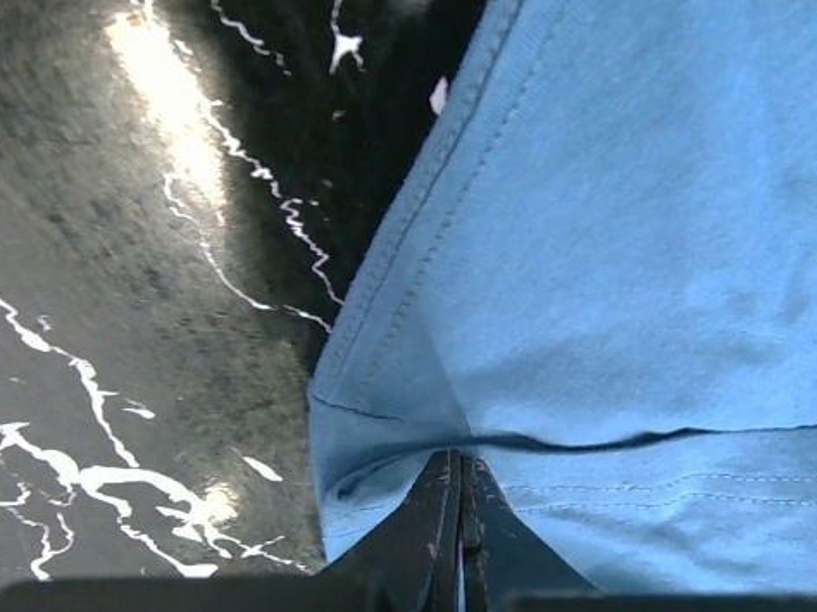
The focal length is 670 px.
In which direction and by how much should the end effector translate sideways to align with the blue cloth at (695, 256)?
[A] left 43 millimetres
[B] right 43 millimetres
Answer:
B
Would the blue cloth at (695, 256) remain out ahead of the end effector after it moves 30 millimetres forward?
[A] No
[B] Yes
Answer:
A
